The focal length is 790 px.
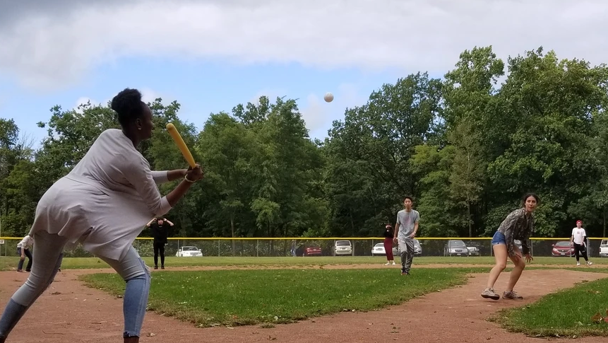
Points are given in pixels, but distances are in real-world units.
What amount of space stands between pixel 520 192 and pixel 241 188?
27.8m

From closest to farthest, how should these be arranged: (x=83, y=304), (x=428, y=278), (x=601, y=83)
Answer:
(x=83, y=304), (x=428, y=278), (x=601, y=83)

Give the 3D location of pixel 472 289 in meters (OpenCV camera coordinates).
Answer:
(3.18, 2.23, 14.72)

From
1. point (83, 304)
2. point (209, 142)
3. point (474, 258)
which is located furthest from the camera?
point (209, 142)

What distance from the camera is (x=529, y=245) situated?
1283 centimetres

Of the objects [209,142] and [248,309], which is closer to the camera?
[248,309]

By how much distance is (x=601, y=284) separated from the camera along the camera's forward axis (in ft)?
51.4

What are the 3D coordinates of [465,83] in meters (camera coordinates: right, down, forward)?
(14.15, -7.68, 69.13)

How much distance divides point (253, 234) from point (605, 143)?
3505 centimetres

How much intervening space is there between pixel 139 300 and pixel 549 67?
61.7 m

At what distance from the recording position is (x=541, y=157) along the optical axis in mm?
61448

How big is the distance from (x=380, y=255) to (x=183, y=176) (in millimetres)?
46825

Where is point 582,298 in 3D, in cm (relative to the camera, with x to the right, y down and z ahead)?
(437, 198, 1213)

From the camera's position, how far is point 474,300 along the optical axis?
12509 millimetres

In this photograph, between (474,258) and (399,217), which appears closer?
(399,217)

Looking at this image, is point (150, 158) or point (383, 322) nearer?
point (383, 322)

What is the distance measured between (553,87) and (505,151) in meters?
6.38

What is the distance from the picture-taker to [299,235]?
7817cm

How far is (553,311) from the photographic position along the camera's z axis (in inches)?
398

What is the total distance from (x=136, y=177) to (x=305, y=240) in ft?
168

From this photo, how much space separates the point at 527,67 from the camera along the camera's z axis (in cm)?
6346

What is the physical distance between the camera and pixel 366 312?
1079 centimetres

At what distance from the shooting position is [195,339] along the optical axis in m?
7.80
